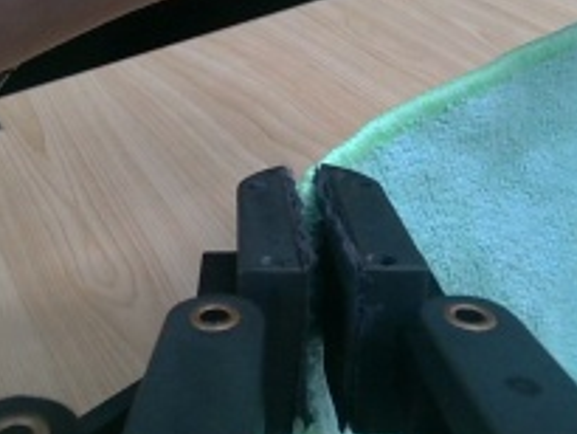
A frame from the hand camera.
Query: please estimate depth for the surface at (x=392, y=325)
Result: 7.7 centimetres
Query: please estimate depth for the surface at (x=316, y=26)
Result: 42.2 centimetres
Query: please estimate depth for the surface at (x=99, y=187)
Result: 29.4 centimetres
Query: please estimate depth for the surface at (x=406, y=277)
Result: 7.5 centimetres
